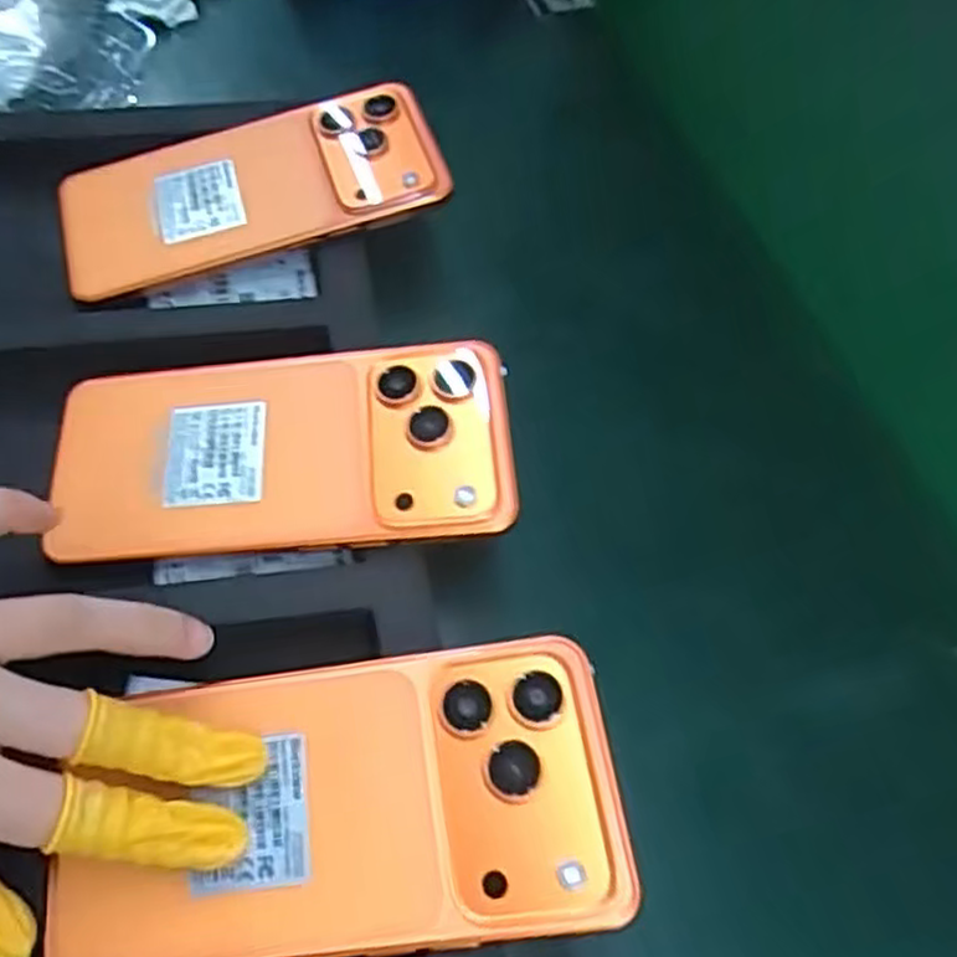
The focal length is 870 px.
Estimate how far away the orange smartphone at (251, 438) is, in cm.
31.1
